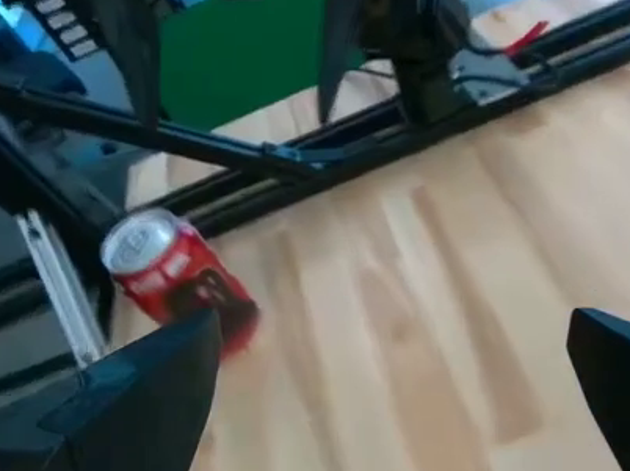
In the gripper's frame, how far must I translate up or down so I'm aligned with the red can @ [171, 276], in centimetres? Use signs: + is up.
-7.7
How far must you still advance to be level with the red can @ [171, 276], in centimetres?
20.7
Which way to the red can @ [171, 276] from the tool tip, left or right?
left
